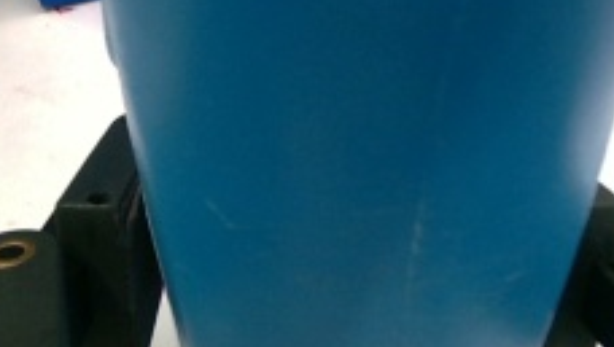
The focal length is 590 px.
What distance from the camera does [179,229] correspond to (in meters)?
0.06

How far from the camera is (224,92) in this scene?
47 mm

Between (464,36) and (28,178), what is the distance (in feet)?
0.69

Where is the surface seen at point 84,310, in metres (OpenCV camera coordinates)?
(-0.029, 0.018, 0.075)

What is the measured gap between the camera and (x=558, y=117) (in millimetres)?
50

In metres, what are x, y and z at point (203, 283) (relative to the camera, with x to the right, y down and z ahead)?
(-0.011, 0.012, 0.064)

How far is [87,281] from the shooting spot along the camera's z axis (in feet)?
0.24

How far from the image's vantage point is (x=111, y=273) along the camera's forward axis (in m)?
0.07

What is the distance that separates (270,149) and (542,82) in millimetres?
22

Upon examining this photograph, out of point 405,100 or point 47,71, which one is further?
point 47,71

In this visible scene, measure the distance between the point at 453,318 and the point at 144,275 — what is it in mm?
40

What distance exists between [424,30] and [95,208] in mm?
47

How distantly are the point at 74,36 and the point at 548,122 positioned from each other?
0.29 m

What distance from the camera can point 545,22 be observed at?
43mm

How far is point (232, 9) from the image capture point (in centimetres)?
4.2

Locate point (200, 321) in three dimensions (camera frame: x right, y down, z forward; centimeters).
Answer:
(-1.3, 1.7, 7.0)

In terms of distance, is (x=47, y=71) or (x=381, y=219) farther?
(x=47, y=71)

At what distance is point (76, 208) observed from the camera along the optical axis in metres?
0.07

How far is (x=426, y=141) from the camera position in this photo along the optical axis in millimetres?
49

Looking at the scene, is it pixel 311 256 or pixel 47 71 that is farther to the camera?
pixel 47 71
